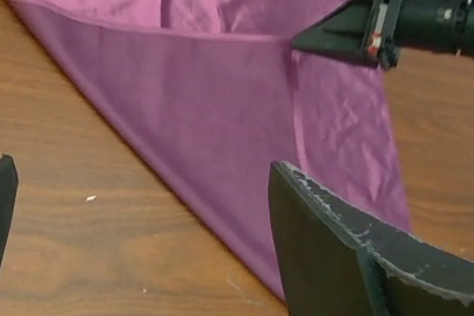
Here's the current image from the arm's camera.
- Does the TCP fall short of the soft plum-purple cloth napkin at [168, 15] after 20 inches along its heading? Reply YES or NO.
= NO
- How much do the fingers need to go left or right to get in line with the soft plum-purple cloth napkin? (Unit: inches)
= 0.4 right
